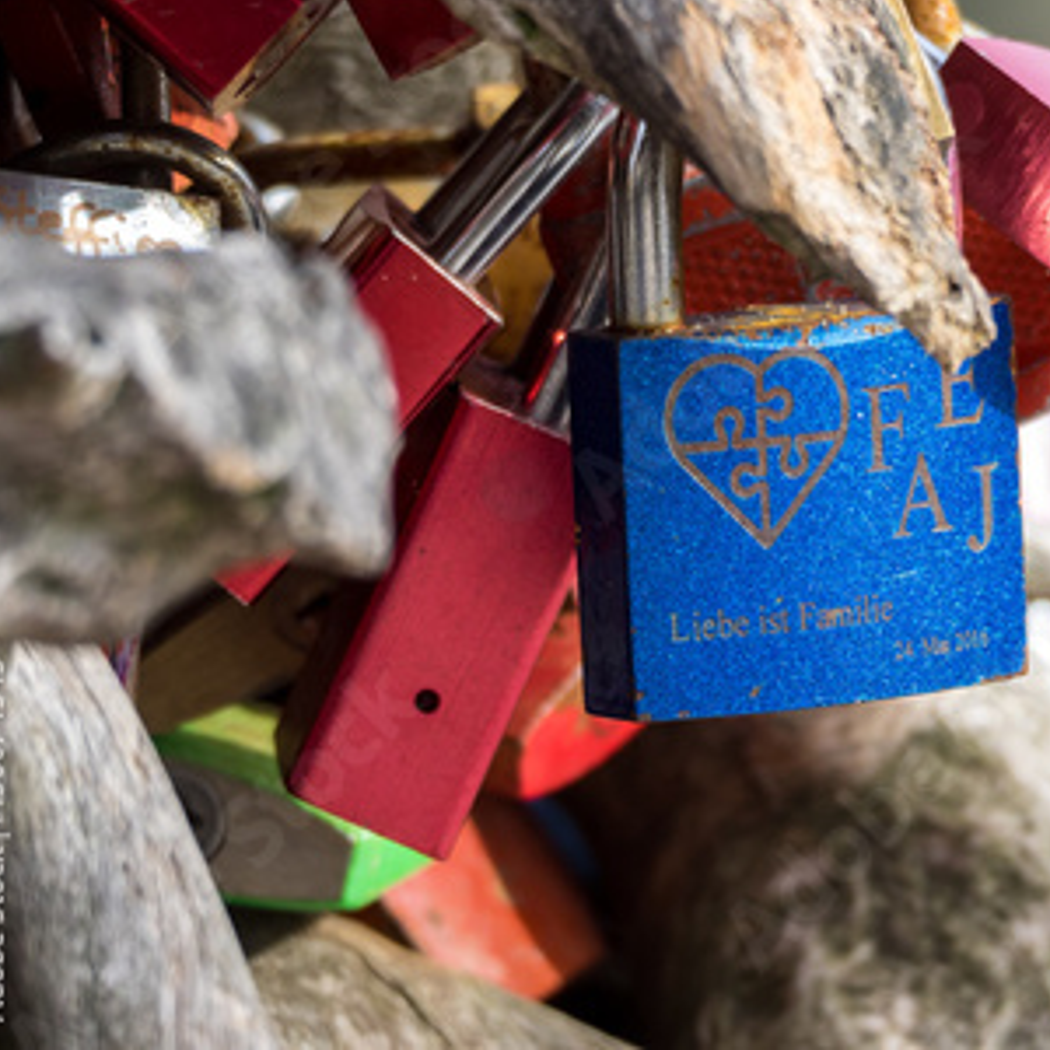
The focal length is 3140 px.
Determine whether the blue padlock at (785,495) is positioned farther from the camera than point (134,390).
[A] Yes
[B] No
[A]

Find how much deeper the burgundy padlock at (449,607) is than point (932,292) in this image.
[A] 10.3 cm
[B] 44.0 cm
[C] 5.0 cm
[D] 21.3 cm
[C]

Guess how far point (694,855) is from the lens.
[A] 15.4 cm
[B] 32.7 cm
[B]

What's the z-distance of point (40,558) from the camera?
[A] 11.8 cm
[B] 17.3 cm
[B]

